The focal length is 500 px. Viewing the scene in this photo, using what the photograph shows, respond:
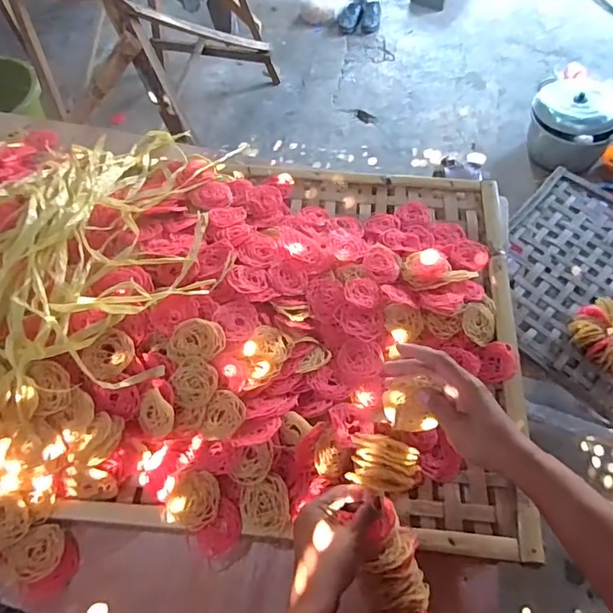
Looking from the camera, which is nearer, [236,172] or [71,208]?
[71,208]

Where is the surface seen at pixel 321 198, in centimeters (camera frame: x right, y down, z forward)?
(2.9, -20.5, 91.0)

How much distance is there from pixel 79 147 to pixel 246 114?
1399mm

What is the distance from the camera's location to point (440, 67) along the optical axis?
236.1 cm

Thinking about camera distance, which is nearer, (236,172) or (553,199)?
(236,172)

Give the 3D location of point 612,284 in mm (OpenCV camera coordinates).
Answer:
(791, -62, 1263)

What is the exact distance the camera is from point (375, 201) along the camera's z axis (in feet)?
2.953

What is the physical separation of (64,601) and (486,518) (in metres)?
0.517

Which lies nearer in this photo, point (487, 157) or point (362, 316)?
point (362, 316)

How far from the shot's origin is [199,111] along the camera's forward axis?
2282mm

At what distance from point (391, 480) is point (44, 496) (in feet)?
1.443

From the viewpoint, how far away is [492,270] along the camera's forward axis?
0.798 meters

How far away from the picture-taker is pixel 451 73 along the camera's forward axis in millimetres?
2330

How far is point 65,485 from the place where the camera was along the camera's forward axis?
646 millimetres

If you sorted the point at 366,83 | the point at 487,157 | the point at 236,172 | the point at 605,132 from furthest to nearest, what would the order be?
the point at 366,83
the point at 487,157
the point at 605,132
the point at 236,172

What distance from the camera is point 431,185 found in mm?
911

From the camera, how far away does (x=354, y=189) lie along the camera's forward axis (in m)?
0.912

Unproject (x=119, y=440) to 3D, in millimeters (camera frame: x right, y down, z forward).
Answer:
(-229, 161, 626)

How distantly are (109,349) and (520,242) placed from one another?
1.126 metres

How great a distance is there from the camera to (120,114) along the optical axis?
2327mm

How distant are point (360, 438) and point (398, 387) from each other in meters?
0.068

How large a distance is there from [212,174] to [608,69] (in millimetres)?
2271

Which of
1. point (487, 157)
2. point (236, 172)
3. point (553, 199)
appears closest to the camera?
point (236, 172)
